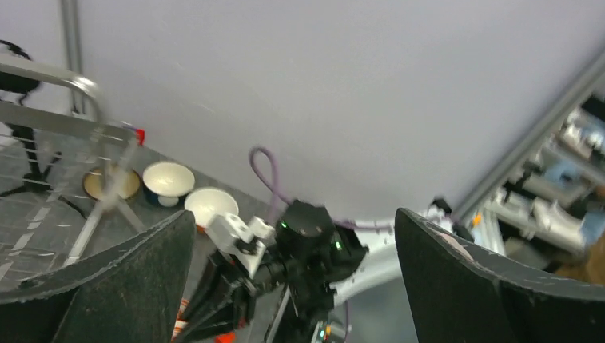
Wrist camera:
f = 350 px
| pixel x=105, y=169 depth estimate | 16.5 in |
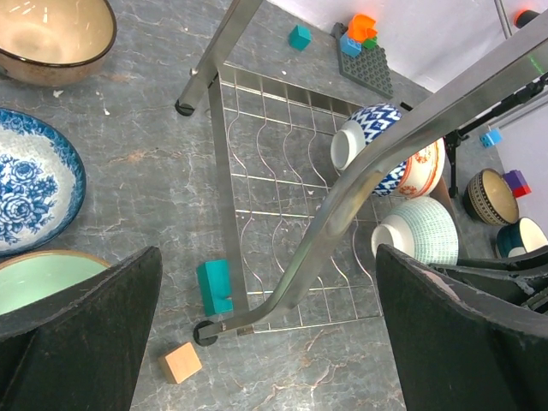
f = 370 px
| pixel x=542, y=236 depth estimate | 27.9 in |
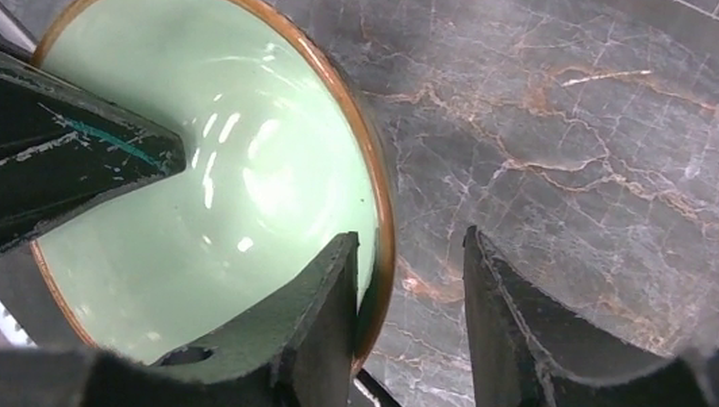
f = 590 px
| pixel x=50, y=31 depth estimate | 6.3 in |
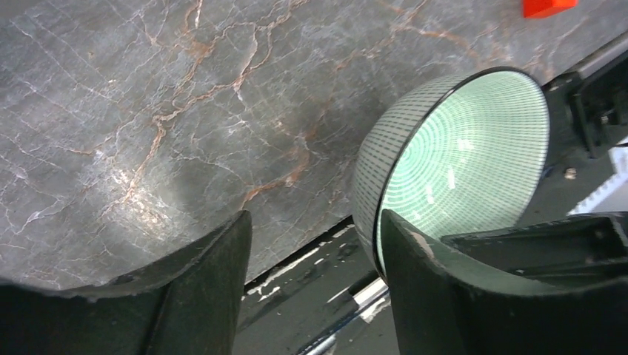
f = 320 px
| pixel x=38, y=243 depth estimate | 6.4 in |
